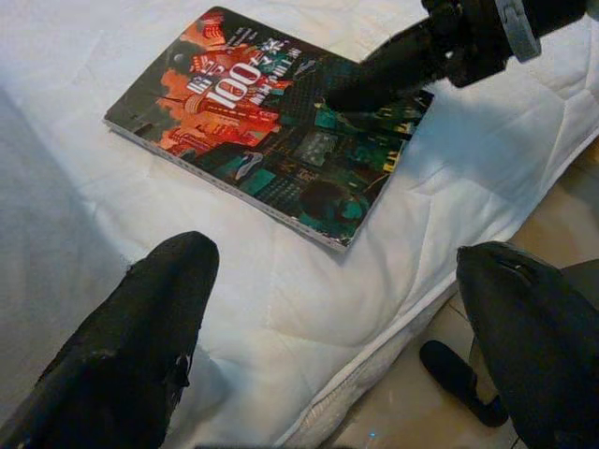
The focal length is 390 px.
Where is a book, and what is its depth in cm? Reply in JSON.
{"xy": [229, 105], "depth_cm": 28.4}
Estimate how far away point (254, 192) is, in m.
0.259
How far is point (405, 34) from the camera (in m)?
0.211
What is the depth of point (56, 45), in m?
0.352
